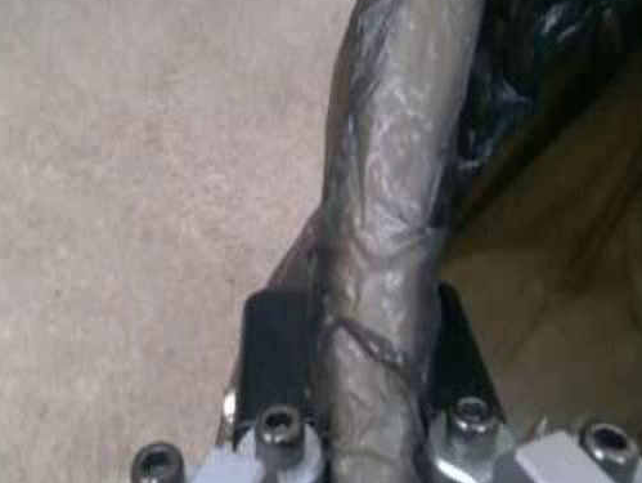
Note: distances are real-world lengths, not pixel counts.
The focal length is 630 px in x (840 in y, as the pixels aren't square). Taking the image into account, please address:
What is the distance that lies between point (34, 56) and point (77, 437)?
0.27 metres

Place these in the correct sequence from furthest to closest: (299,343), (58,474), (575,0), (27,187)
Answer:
1. (27,187)
2. (58,474)
3. (575,0)
4. (299,343)

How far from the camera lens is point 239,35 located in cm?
57.2

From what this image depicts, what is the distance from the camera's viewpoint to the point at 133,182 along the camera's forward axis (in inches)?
17.82

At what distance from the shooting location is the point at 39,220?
41.6 cm

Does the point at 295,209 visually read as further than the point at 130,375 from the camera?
Yes

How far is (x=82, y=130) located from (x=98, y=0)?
13.0 centimetres

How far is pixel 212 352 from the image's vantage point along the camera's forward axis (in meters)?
0.41

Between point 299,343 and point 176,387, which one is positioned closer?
point 299,343

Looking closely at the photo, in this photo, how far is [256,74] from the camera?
54.9 cm

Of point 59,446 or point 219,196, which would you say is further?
point 219,196

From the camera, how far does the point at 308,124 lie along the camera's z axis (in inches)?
20.89

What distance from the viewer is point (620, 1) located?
0.602 ft

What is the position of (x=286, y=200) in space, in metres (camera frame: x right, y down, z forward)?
(-0.028, -0.023, 0.484)

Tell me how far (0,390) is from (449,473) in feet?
1.07

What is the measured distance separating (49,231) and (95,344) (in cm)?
7.7

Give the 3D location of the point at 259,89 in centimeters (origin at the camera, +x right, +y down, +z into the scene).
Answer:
(-5.4, -9.7, 53.8)

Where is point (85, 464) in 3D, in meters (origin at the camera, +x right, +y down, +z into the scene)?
(-0.132, 0.093, 0.340)

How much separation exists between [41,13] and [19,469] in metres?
0.32

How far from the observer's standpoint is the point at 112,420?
357mm

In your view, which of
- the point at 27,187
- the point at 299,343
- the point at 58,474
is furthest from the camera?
the point at 27,187

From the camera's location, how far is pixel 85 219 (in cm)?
42.5

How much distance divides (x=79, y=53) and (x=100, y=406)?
25.4 cm
